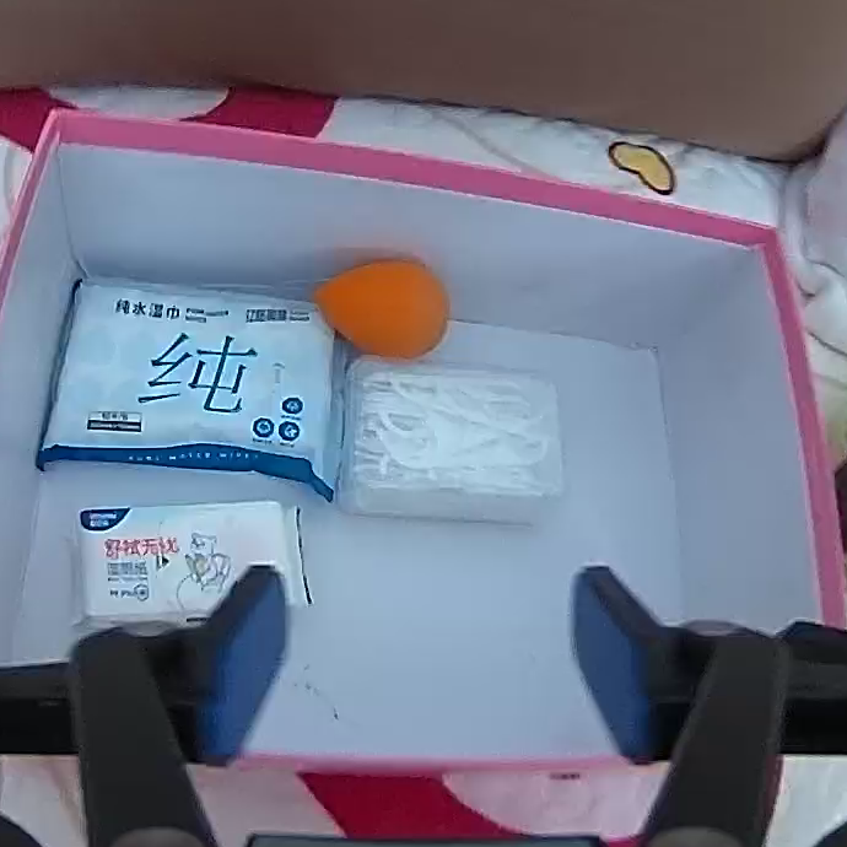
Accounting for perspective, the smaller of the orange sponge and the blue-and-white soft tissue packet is the orange sponge.
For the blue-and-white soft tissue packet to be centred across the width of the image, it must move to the right.
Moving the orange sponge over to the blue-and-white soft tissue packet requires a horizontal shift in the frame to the left.
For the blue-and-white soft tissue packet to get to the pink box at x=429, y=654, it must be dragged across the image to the right.
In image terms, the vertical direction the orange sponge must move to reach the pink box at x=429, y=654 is down.
